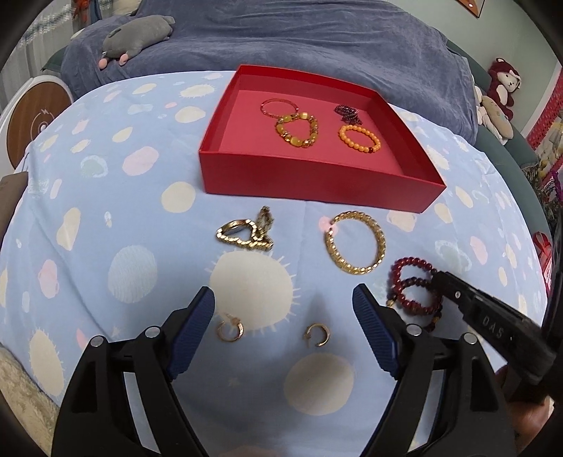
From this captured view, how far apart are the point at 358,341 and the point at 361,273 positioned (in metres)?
0.057

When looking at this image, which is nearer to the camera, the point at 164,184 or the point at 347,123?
the point at 164,184

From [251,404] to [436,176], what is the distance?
0.272 metres

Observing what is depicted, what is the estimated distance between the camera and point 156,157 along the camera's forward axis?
0.201 m

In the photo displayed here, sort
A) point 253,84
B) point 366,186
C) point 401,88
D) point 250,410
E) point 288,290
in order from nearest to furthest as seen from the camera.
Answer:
1. point 250,410
2. point 288,290
3. point 366,186
4. point 253,84
5. point 401,88

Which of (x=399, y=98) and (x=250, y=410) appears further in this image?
(x=399, y=98)

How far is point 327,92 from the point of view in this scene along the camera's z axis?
0.313 m

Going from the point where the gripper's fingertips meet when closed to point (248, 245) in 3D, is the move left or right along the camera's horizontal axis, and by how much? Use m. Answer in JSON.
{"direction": "left", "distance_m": 0.025}

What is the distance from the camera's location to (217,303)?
139mm

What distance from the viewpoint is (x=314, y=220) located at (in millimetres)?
189

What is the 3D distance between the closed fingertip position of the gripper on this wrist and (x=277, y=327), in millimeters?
35

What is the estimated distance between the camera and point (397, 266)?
0.570 feet

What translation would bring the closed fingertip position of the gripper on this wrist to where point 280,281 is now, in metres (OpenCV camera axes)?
(0.000, 0.005, 0.026)

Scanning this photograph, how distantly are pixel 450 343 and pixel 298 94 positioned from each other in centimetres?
38.0

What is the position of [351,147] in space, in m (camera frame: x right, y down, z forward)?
(0.092, -0.107, 0.261)

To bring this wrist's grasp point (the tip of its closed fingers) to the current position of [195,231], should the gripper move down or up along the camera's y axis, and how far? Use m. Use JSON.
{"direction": "up", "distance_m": 0.032}

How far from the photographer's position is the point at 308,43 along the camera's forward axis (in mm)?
779

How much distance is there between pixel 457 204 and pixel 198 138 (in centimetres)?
37.5

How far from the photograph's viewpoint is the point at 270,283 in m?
0.154

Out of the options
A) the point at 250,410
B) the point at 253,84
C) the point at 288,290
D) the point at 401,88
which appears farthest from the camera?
the point at 401,88

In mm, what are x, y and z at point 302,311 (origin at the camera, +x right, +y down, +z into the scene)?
(14, 59, 147)

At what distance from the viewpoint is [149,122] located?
0.235 meters

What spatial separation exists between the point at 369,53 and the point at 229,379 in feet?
4.378

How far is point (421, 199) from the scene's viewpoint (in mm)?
196

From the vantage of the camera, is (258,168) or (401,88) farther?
(401,88)

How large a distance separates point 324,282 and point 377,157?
0.636 feet

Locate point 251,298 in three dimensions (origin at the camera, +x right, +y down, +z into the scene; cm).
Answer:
(-2.2, 5.0, 14.6)
